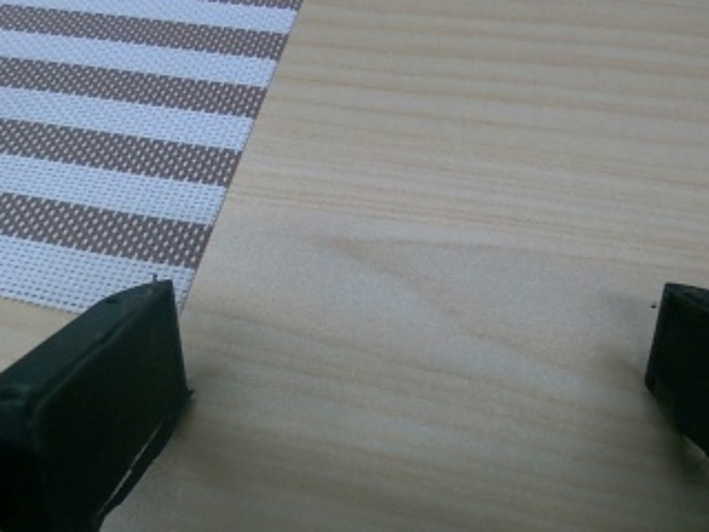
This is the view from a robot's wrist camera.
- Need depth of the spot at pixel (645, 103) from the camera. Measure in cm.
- 12.8 cm
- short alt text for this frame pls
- Open gripper over a wooden tabletop
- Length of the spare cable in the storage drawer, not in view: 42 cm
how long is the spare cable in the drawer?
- The spare cable is 42 cm long.
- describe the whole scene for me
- The camera looks down at a light wooden surface with visible grain. A woven striped mat covers the upper left corner, and two dark gripper fingers show at the lower left and right edges. There is nothing between the fingers except bare wood.
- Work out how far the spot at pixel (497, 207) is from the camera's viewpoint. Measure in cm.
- 11.5 cm
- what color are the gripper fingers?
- The gripper fingers are black.
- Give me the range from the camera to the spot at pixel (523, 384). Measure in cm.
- 9.6 cm
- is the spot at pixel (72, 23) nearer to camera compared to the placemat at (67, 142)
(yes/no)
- no
